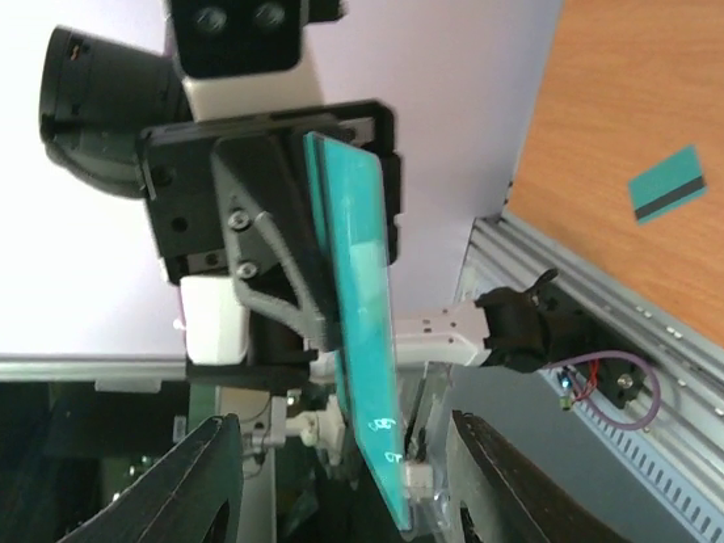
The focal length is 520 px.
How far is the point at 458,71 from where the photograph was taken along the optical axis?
0.78m

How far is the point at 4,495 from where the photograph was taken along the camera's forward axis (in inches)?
135.23

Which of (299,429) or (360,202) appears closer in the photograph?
(360,202)

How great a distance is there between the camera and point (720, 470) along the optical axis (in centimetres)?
47.4

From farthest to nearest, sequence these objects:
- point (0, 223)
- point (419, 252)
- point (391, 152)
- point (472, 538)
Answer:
point (419, 252), point (0, 223), point (391, 152), point (472, 538)

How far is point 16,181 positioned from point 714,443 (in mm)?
858

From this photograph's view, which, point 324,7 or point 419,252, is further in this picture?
point 419,252

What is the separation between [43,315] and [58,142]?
25.11 inches

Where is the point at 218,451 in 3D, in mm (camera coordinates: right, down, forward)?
(-23, 29, 84)

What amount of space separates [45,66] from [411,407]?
1.01m

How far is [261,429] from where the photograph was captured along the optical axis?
1037 millimetres

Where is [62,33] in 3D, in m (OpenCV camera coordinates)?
(-0.138, -0.110, 0.227)

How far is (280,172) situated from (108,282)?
70.6 centimetres

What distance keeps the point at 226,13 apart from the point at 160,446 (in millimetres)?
932

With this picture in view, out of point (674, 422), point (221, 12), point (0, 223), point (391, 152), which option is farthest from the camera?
point (0, 223)

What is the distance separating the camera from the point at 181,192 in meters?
0.18

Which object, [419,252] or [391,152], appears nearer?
[391,152]

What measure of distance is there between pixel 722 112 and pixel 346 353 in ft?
1.68

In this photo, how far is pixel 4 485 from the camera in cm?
340.6

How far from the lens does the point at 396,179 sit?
0.22 m

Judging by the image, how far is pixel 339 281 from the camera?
0.13m

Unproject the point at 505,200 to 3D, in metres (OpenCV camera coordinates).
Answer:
(0.231, -0.116, 0.838)

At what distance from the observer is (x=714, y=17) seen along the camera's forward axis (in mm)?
492
